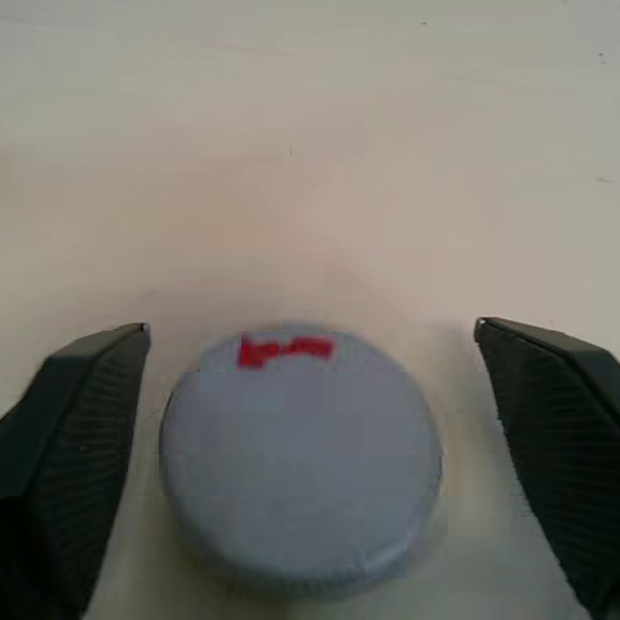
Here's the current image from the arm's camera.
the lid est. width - 42 millimeters
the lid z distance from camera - 74 millimeters
